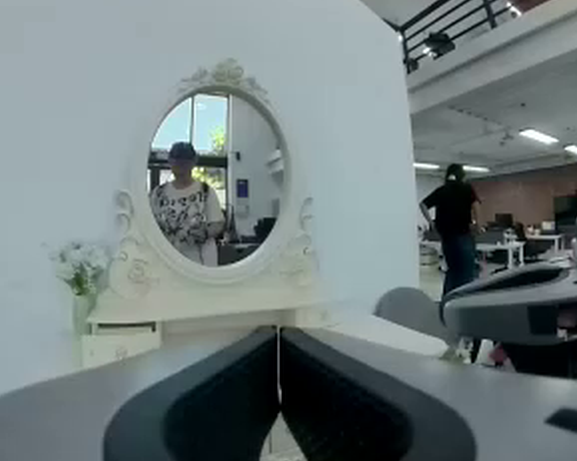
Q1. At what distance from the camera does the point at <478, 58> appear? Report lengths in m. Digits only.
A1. 2.537

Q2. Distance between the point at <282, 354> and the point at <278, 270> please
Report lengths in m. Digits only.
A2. 0.903

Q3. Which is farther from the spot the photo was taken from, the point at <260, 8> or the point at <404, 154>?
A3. point at <404, 154>

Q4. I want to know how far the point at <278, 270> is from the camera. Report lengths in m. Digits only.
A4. 1.006

